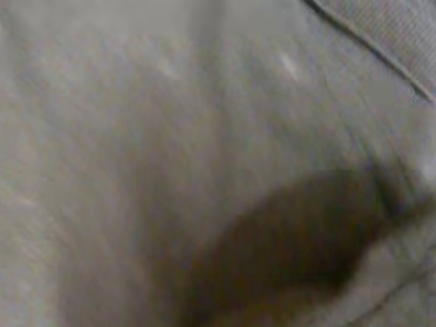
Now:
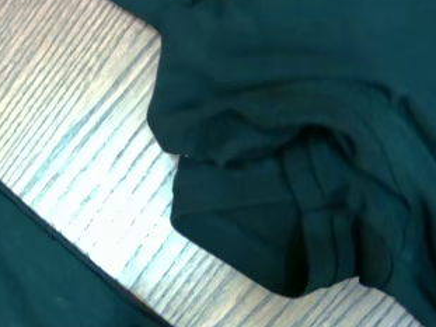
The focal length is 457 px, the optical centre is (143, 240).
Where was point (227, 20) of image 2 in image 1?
out of view
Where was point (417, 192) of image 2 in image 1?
out of view
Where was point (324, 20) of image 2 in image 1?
out of view
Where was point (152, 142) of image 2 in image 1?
out of view
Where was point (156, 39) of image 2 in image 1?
out of view
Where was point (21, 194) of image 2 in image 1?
out of view
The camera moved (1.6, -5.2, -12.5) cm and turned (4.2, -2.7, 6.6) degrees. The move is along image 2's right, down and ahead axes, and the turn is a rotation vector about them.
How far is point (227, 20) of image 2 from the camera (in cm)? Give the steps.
In image 1: out of view, so can't triangulate
Depth: about 22.6 cm
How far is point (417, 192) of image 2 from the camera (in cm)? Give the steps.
In image 1: out of view, so can't triangulate
Depth: about 20.8 cm
